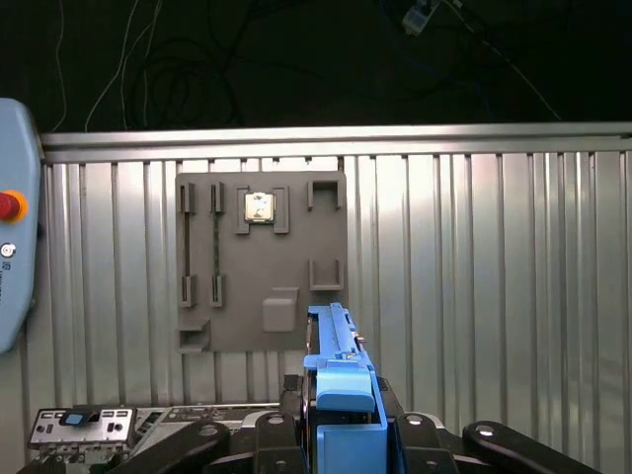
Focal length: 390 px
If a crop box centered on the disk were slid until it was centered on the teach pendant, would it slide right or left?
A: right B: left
B: left
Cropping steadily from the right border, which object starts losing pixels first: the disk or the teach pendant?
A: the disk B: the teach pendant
A: the disk
